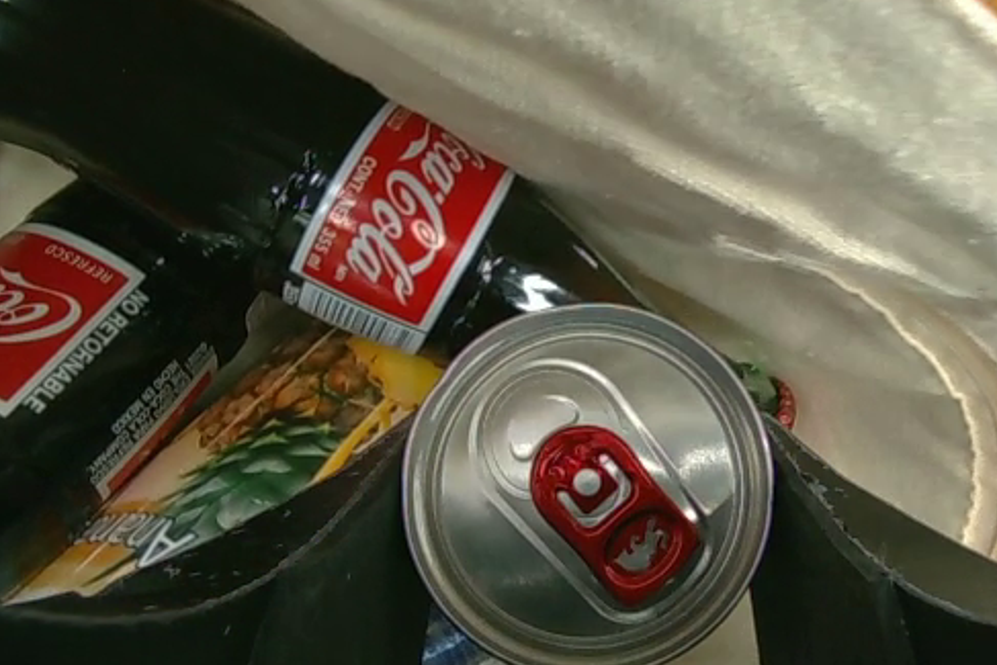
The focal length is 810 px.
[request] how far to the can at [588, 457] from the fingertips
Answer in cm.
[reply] Estimated at 4.3 centimetres.
